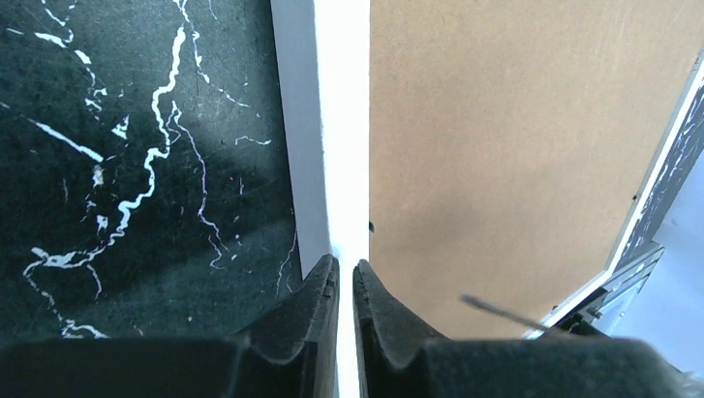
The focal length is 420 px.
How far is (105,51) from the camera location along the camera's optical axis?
0.106 metres

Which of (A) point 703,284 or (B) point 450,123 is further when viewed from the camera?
(A) point 703,284

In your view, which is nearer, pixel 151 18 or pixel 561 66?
pixel 151 18

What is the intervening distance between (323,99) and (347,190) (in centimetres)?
3.4

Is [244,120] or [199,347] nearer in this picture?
[199,347]

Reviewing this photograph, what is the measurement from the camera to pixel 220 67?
0.125 metres

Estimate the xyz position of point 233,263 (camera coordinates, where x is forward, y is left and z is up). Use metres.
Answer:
(0.160, 0.045, -0.025)

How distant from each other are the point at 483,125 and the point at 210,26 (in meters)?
0.123

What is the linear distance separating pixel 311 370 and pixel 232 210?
0.088 meters

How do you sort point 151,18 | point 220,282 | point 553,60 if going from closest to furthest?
point 151,18 < point 220,282 < point 553,60

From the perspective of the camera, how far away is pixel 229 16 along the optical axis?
120 mm

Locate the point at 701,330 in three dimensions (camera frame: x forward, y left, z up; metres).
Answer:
(0.630, -0.537, -0.202)

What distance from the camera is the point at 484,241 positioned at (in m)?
0.239

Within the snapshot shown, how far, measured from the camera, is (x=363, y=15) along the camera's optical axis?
0.392ft

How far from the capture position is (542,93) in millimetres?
206

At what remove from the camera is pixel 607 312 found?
63.3 centimetres

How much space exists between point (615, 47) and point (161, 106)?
23.5 centimetres

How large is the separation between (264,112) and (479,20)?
0.284 feet

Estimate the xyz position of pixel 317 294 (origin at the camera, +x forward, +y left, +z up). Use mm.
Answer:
(104, 9, -24)

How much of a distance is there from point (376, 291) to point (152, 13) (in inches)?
3.62

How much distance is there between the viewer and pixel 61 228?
0.117 m

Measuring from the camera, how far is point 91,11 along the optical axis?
101 mm

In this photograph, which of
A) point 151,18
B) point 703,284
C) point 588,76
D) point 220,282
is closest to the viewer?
point 151,18
